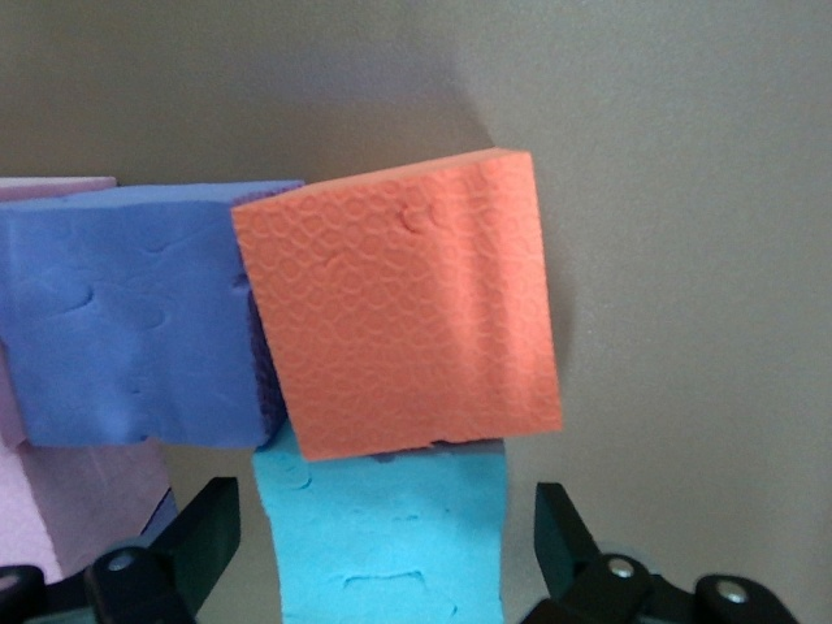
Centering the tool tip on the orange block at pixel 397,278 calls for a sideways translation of six millimetres to the right.
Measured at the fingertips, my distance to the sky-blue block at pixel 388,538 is forty-two millimetres.
